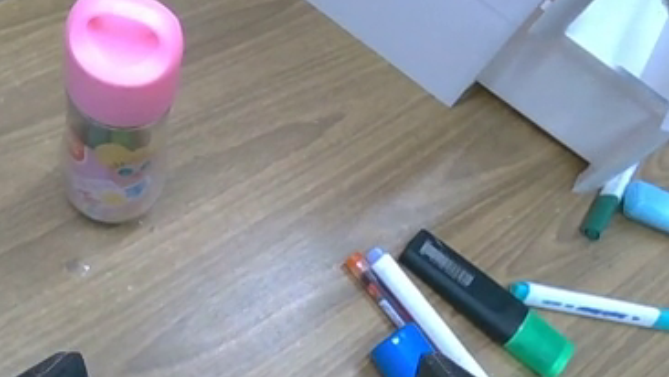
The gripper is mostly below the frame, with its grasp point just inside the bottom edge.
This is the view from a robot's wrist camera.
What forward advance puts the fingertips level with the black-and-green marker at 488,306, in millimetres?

about 149 millimetres

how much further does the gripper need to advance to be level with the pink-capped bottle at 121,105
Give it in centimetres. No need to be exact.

about 13 centimetres

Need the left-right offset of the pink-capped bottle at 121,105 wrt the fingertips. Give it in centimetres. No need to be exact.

left by 5 centimetres

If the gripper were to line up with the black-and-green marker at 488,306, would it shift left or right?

right

